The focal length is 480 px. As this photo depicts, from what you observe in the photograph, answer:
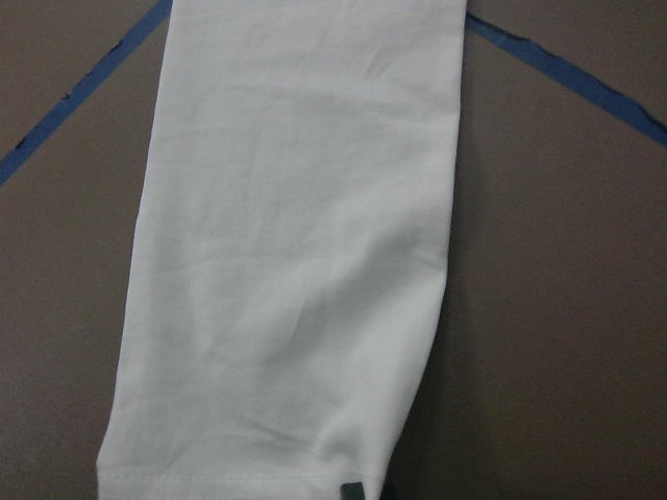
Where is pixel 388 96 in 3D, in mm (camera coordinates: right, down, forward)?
(22, -63, 194)

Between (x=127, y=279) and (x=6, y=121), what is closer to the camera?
(x=127, y=279)

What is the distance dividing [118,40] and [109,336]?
5.42 inches

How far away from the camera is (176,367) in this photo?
180 mm

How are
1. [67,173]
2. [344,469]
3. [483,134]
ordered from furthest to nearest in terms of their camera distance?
[67,173], [483,134], [344,469]

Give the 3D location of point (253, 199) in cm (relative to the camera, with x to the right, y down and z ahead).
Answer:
(-3.2, -2.1, 19.3)

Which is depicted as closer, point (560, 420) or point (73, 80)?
point (560, 420)

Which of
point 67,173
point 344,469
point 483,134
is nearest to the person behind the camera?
point 344,469

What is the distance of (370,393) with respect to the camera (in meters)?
0.161

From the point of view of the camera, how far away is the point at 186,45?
0.217m

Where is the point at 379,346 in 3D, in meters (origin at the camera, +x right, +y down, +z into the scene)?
(0.016, 0.032, 0.167)

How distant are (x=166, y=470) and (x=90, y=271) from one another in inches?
3.31

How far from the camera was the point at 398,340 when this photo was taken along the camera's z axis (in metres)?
0.165

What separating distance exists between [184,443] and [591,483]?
0.443 feet

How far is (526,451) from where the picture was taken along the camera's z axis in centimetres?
15.7

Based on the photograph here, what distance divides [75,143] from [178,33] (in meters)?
0.067

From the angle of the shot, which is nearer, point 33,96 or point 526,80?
point 526,80

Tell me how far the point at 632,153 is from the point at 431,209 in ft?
0.251

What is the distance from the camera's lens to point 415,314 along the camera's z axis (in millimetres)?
167

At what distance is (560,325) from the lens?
165 millimetres

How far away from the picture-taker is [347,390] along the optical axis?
0.542 feet

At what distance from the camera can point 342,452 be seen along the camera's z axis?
159mm

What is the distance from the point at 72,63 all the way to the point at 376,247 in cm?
17.0
